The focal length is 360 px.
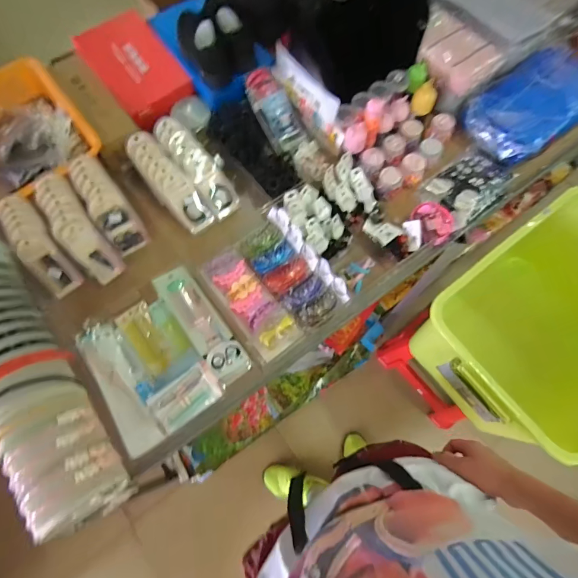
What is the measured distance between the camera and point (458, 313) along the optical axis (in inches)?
53.80

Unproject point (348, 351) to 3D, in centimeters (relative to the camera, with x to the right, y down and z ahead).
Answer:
(22.7, 23.6, 136.9)

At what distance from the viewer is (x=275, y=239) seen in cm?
84.0

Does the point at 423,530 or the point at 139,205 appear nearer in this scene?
the point at 423,530

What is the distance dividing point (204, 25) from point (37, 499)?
103.2 cm

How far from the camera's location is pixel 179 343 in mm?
803

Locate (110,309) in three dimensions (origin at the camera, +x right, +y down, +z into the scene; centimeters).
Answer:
(-41.4, 4.8, 83.5)

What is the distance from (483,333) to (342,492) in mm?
1072

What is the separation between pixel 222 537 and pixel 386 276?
1269 mm

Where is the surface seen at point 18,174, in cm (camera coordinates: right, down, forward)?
(-59.9, -25.2, 79.5)

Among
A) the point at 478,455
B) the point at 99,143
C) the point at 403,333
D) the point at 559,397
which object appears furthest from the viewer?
the point at 403,333

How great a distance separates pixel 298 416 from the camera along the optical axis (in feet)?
4.974

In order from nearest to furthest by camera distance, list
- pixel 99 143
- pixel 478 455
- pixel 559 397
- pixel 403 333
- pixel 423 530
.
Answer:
pixel 423 530
pixel 478 455
pixel 99 143
pixel 559 397
pixel 403 333

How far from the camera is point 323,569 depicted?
0.333 meters

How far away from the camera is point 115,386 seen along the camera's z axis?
0.721 meters

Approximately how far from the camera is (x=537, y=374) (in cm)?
121.4

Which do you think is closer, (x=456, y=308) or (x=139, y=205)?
(x=139, y=205)

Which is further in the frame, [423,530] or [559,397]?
[559,397]

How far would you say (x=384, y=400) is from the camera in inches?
69.02

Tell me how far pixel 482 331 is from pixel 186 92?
4.125 ft

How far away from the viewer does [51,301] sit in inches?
32.23

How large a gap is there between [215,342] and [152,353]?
15.8 cm

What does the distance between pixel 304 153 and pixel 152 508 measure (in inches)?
56.98
